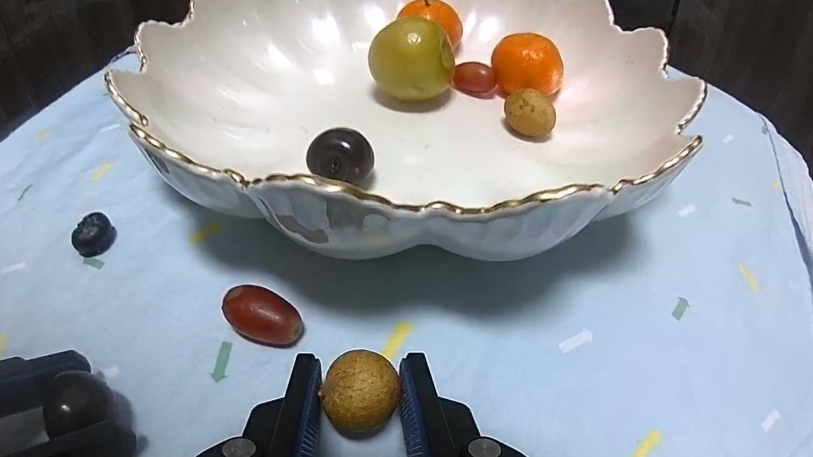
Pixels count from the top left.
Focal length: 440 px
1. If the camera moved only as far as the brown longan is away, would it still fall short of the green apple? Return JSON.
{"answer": "yes"}
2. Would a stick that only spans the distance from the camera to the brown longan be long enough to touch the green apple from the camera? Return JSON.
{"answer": "no"}
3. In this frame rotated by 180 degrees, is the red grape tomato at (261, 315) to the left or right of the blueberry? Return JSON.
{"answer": "left"}
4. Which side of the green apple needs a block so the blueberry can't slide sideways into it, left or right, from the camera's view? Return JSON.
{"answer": "left"}
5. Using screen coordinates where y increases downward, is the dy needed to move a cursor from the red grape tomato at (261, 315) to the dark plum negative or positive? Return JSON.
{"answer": "negative"}
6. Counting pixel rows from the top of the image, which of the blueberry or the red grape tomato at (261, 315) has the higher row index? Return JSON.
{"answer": "the red grape tomato"}
